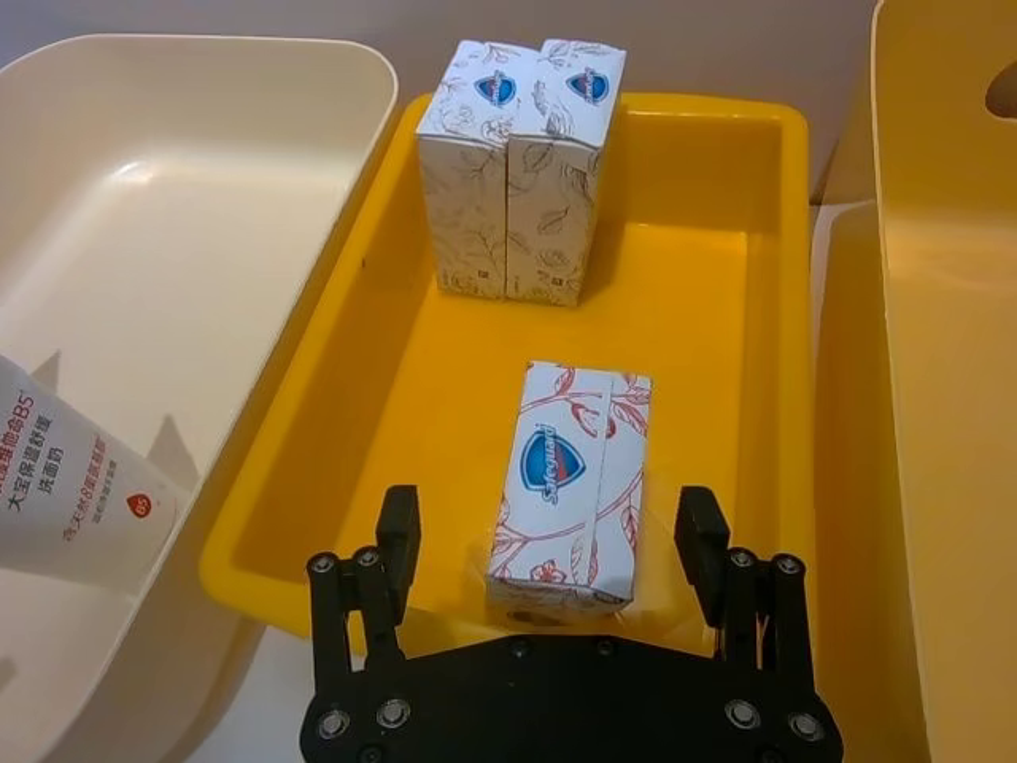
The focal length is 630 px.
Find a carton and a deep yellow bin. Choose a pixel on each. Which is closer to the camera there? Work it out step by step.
Carton: pixel (566, 533), depth: about 15.0 cm
Deep yellow bin: pixel (401, 388), depth: about 29.5 cm
Depths: 15.0 < 29.5
Answer: carton
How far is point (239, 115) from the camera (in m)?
0.367
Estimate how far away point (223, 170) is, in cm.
39.3
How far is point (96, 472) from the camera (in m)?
0.215
